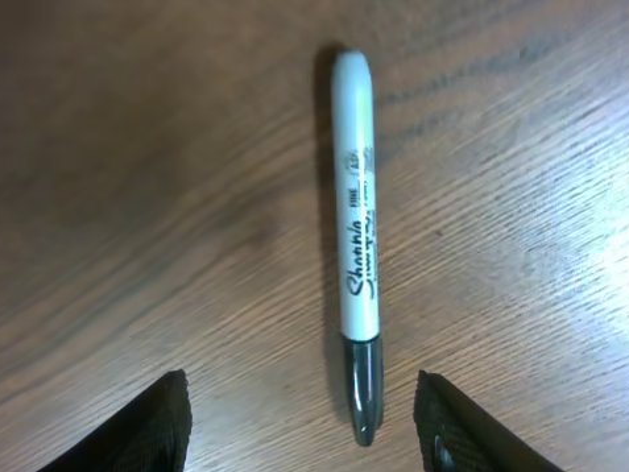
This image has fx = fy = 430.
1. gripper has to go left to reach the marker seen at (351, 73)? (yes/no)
no
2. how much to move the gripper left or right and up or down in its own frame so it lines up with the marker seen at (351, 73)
1.2 cm to the right and 6.3 cm up
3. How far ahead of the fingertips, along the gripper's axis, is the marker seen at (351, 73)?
roughly 5.0 cm
